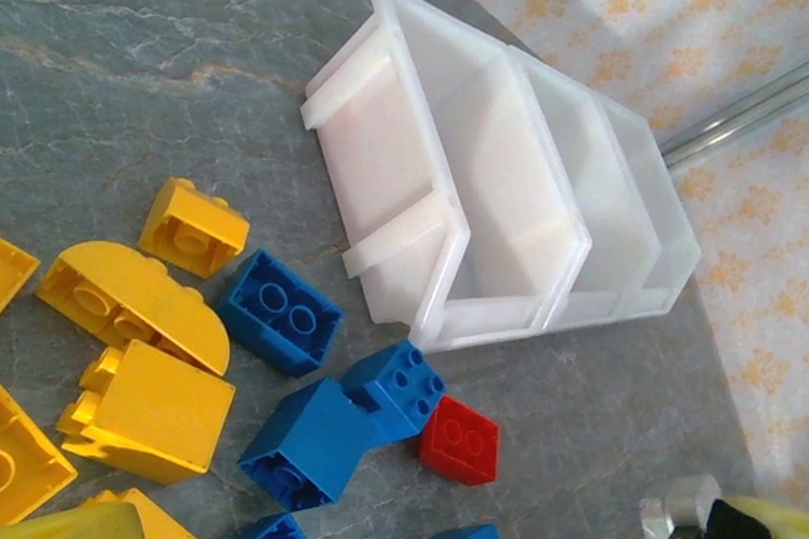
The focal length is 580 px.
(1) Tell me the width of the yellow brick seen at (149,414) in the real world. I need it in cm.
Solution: Roughly 4 cm
